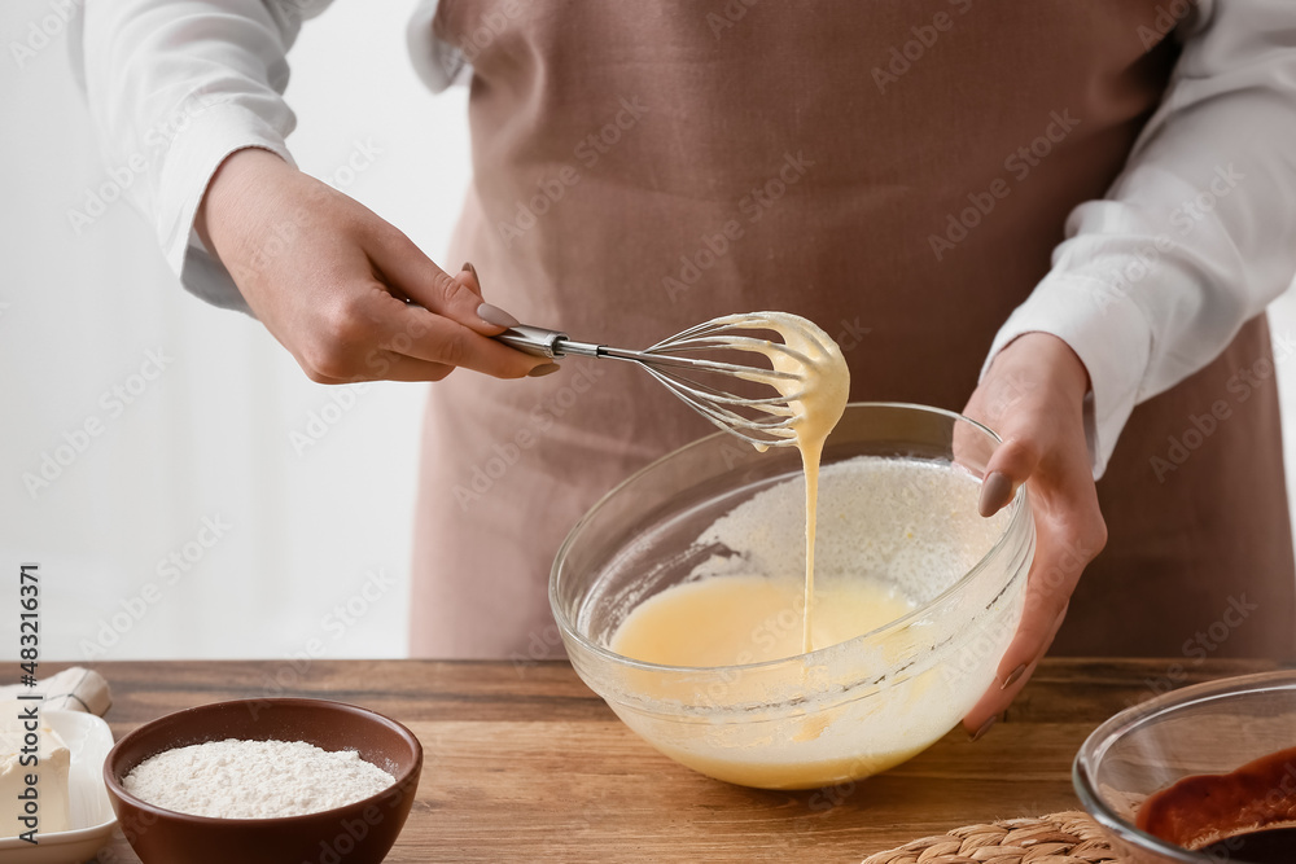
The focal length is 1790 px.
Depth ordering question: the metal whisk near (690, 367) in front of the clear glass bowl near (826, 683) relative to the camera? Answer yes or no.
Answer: No
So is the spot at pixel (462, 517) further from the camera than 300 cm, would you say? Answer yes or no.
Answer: No
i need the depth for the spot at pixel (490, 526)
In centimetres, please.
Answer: It's roughly 114.4 cm from the lens.
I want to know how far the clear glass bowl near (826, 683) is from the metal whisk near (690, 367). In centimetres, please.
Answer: roughly 19.5 cm
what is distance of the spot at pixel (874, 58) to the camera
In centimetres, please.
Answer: The depth is 99.4 cm.
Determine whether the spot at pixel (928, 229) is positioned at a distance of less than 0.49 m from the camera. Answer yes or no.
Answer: No
